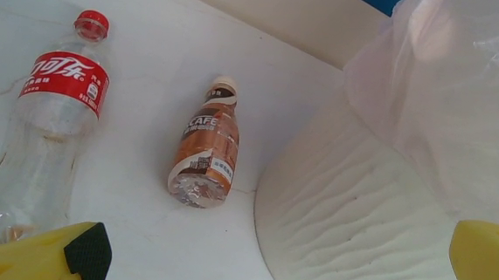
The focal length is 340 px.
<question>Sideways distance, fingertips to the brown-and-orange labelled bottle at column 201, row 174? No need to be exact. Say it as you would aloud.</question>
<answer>Sixty-five millimetres left</answer>
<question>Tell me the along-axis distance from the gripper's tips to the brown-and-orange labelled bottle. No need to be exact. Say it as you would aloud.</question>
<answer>One hundred seventy-six millimetres</answer>
